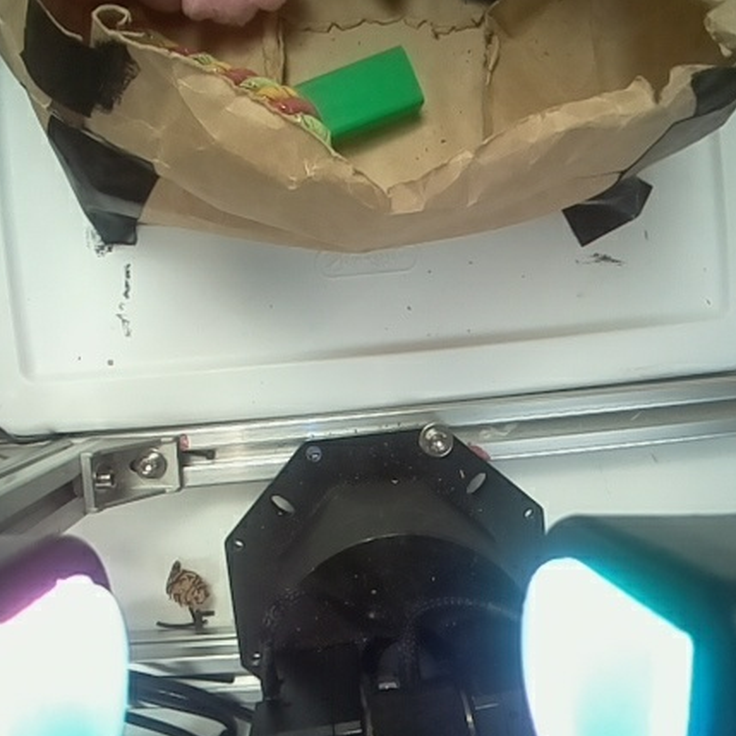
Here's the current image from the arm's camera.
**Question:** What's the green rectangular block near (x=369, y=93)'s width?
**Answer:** 3.2 cm.

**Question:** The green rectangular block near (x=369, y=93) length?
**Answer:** 4.9 cm.

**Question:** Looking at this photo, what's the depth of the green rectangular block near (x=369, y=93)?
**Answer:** 26.3 cm.

